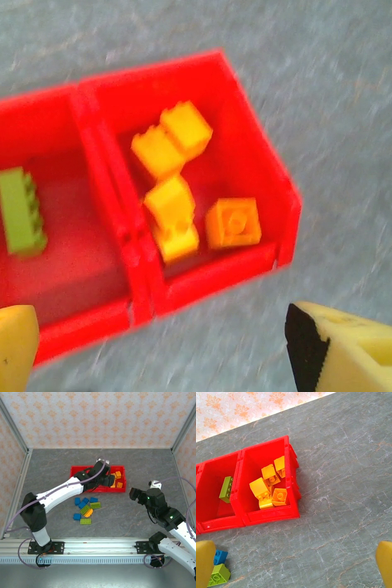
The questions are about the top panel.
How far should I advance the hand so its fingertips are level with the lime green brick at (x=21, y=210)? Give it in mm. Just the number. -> 148
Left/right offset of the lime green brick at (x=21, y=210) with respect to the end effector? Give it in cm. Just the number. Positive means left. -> 10.6
